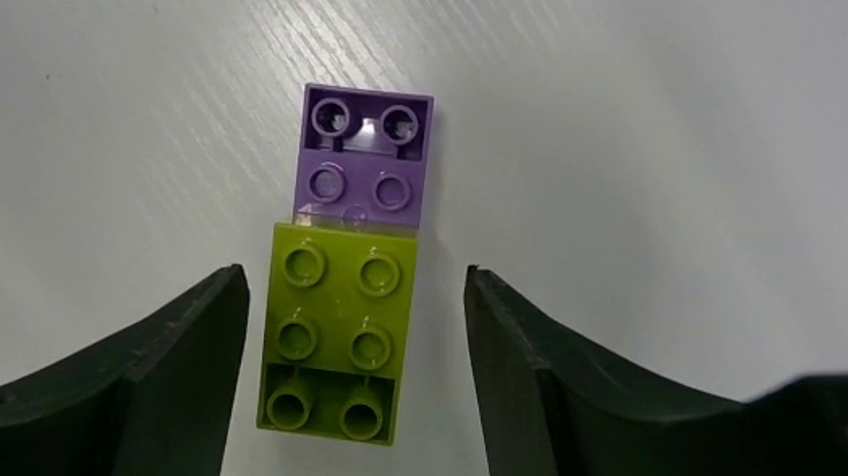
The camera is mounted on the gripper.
the purple lego seen at (364,138) less than 6 cm from the end effector fingertips
Format: JSON -> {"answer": true}
camera to the lime green lego seen at (339,279) distance pls
(Unit: cm) No need to be exact. Format: JSON -> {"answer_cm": 14}
